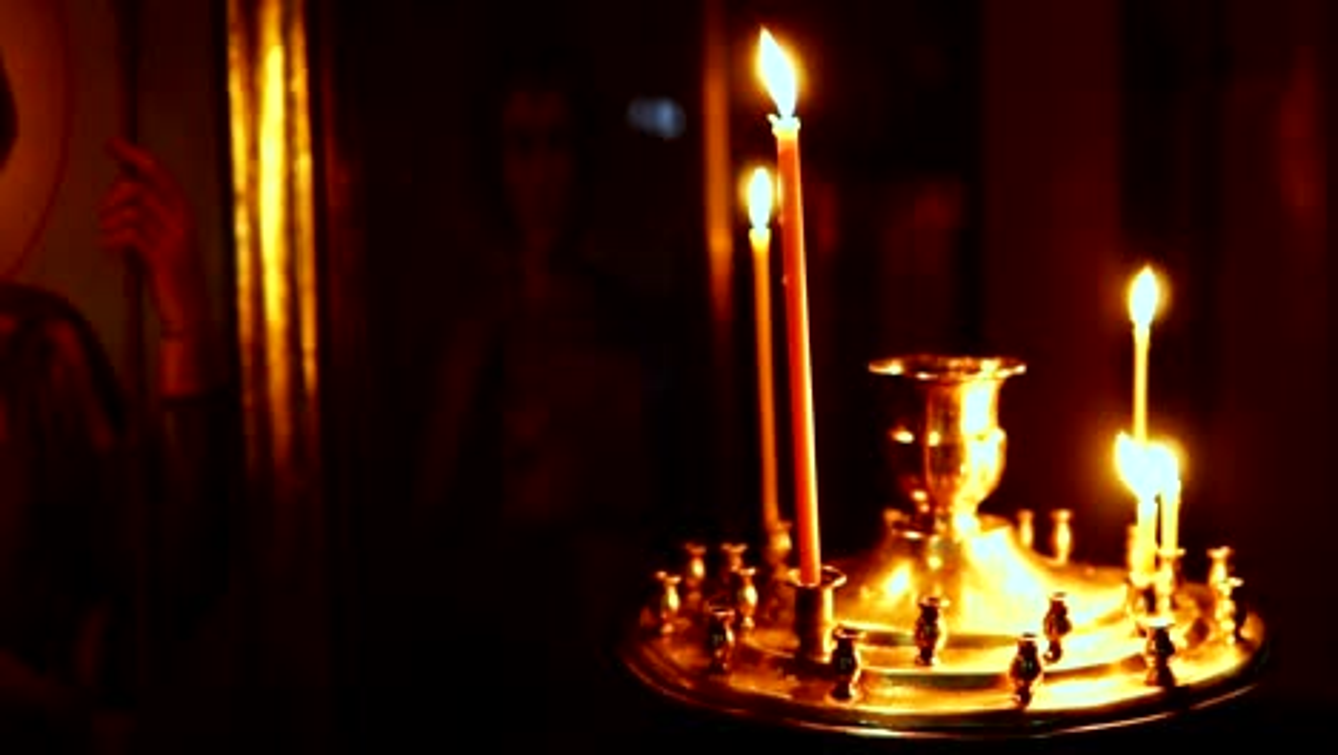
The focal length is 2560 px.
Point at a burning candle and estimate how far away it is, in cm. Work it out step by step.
Position in the image: (793, 298)
Opposite edges: (764, 30), (816, 584)
Span in the image = √((816 − 764)² + (584 − 30)²) = 556 px
Real span ≈ 32.1 cm
Distance from the camera = focal length × real span / span in the image = 2560 × 32.1 / 556 = 147.8 cm
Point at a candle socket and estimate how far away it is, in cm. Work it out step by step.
Position in the image: (816, 613)
Opposite edges: (810, 662), (824, 567)
Span in the image = √((824 − 810)² + (662 − 567)²) = 96 px
Real span ≈ 5.8 cm
Distance from the camera = focal length × real span / span in the image = 2560 × 5.8 / 96 = 154.7 cm
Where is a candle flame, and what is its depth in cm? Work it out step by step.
Position in the image: (779, 75)
Opposite edges: (764, 30), (790, 115)
Span in the image = √((790 − 764)² + (115 − 30)²) = 89 px
Real span ≈ 5.2 cm
Distance from the camera = focal length × real span / span in the image = 2560 × 5.2 / 89 = 149.6 cm
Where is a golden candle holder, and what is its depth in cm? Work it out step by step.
Position in the image: (953, 607)
Opposite edges: (638, 619), (1245, 607)
Span in the image = √((1245 − 638)² + (619 − 607)²) = 607 px
Real span ≈ 37.9 cm
Distance from the camera = focal length × real span / span in the image = 2560 × 37.9 / 607 = 159.8 cm
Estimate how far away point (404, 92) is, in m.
1.910
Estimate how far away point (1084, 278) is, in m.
2.154
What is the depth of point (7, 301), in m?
1.726
